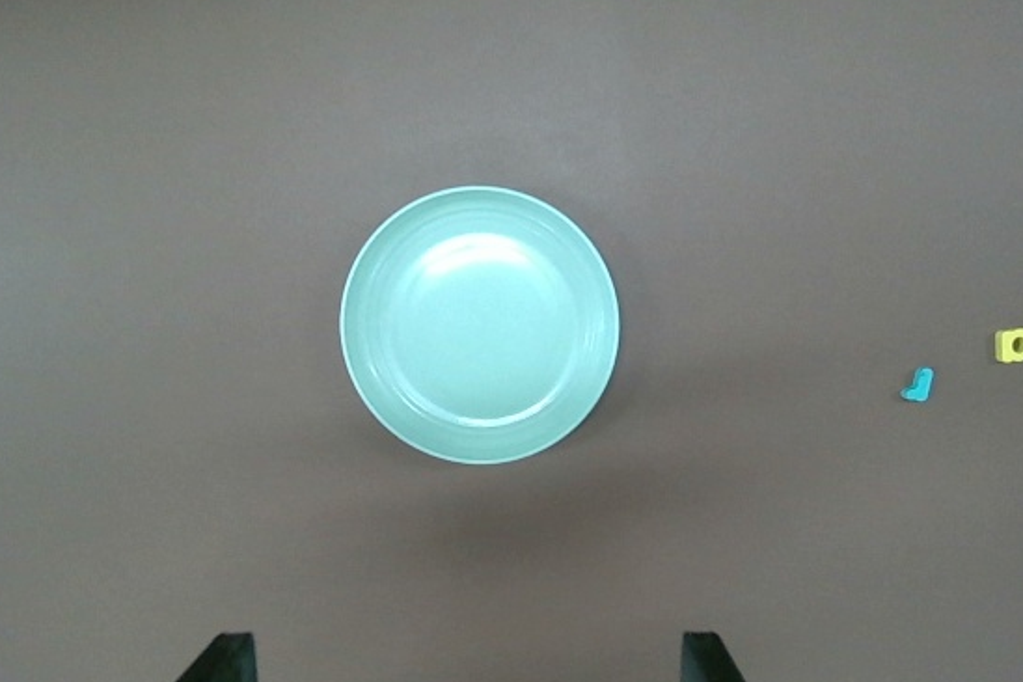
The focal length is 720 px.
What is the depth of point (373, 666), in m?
0.578
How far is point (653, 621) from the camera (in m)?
0.567
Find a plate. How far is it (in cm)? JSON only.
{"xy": [479, 302], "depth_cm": 52.4}
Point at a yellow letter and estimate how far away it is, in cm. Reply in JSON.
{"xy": [1014, 343], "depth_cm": 53.0}
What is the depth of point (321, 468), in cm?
55.4
